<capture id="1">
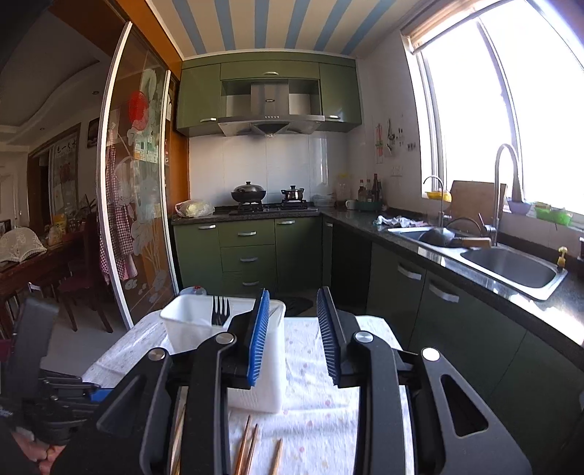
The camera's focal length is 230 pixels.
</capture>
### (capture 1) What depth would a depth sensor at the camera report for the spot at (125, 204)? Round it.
about 1.1 metres

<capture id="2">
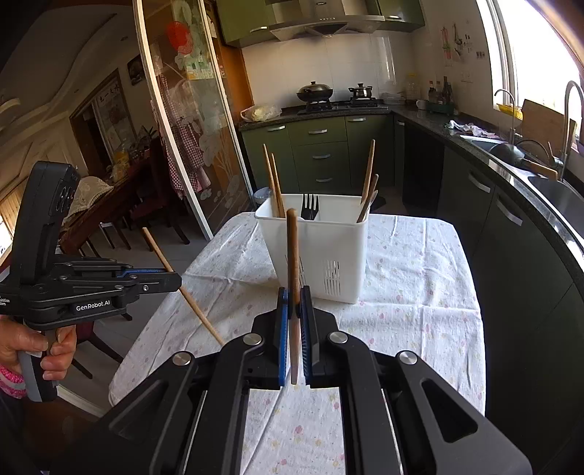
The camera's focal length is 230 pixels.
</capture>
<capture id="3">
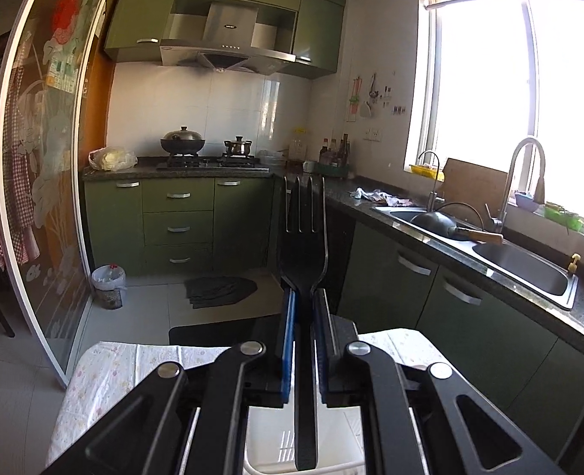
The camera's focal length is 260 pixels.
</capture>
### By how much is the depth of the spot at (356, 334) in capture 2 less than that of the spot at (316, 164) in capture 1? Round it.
2.0 metres

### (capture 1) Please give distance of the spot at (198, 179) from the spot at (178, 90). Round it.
about 1.0 metres

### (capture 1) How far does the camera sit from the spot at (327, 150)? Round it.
about 2.3 metres

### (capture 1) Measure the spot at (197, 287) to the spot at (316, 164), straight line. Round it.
about 1.7 metres

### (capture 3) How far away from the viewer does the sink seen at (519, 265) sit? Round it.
about 0.7 metres

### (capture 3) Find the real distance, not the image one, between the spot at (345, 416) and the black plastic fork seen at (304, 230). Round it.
about 0.3 metres

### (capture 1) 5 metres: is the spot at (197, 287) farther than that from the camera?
no

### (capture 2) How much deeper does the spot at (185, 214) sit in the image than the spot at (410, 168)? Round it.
about 1.0 metres

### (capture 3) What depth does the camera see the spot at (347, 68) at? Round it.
about 1.7 metres

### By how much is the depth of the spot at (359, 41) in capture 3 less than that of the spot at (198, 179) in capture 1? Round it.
0.6 metres

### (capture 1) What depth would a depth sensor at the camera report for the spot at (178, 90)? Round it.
about 1.6 metres

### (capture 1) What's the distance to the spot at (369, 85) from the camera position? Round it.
about 1.7 metres

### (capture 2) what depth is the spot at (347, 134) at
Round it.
about 1.6 metres

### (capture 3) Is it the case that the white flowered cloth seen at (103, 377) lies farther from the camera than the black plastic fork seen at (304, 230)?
yes

